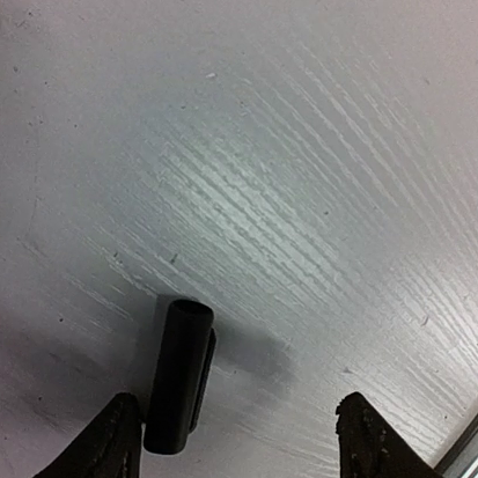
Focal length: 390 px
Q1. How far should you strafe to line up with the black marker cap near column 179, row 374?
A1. left by 0.6 in

